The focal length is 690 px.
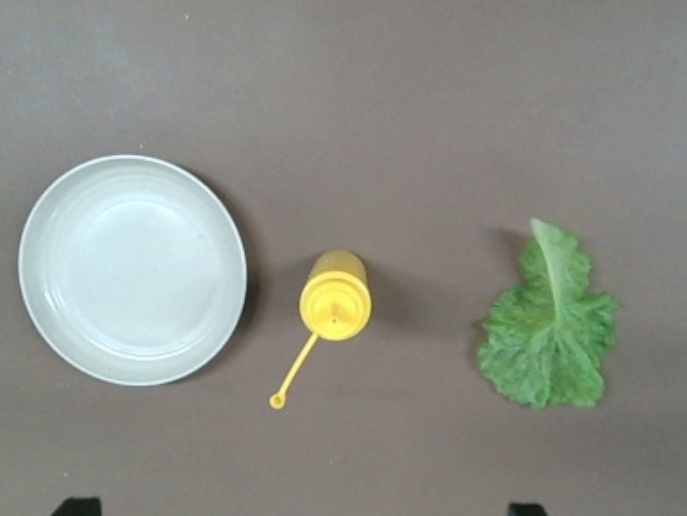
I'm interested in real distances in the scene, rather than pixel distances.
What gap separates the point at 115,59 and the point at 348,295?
312mm

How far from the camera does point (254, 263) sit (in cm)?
60.7

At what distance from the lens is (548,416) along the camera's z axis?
1.990 feet

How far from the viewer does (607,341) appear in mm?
587

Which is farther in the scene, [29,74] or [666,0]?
[29,74]

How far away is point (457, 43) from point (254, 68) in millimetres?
171

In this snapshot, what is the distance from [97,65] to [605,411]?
21.07 inches

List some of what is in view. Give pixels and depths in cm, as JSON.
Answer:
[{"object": "lettuce", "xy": [550, 327], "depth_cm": 57.4}]

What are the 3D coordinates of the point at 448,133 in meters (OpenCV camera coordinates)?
(0.089, -0.105, 0.582)

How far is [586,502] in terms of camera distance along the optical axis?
2.013 feet

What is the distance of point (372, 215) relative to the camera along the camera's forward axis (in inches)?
23.44

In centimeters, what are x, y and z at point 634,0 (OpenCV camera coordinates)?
(23.8, -21.0, 55.9)

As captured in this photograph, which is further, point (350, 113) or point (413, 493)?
point (413, 493)

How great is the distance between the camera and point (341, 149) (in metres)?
0.590

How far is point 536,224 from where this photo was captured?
55.8cm

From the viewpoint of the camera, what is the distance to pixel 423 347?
606mm

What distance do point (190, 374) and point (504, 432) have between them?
0.926ft
